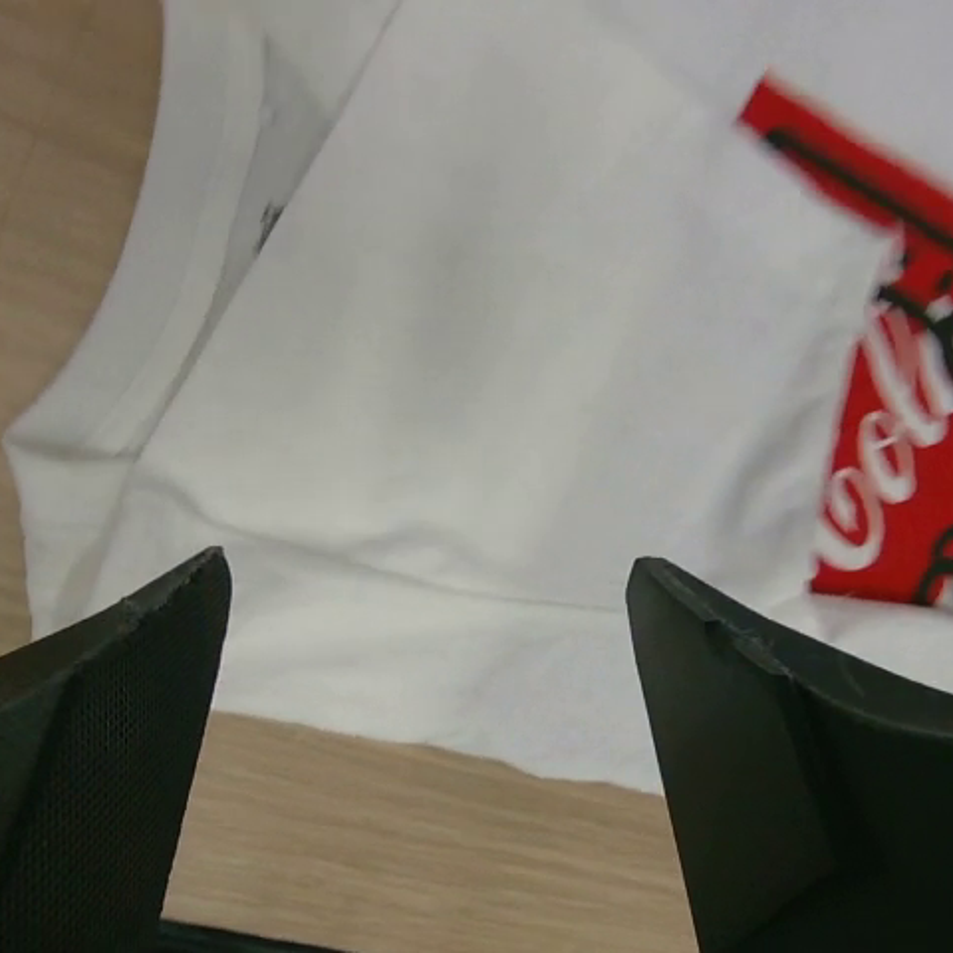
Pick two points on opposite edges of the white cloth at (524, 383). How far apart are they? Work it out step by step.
Actual size ≈ 26.0 cm
Endpoints: (112, 288), (826, 454)
Size in the image = √((826 − 112)² + (454 − 288)²) = 733 px
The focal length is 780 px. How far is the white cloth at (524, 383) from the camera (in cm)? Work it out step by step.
Distance from the camera = focal length × actual size ÷ size in the image = 780 × 26.0 ÷ 733 = 27.7 cm
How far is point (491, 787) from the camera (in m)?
0.318
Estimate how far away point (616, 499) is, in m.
0.290
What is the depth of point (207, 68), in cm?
23.2
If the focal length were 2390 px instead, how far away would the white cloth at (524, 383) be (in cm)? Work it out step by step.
Distance from the camera = focal length × actual size ÷ size in the image = 2390 × 26.0 ÷ 733 = 84.8 cm
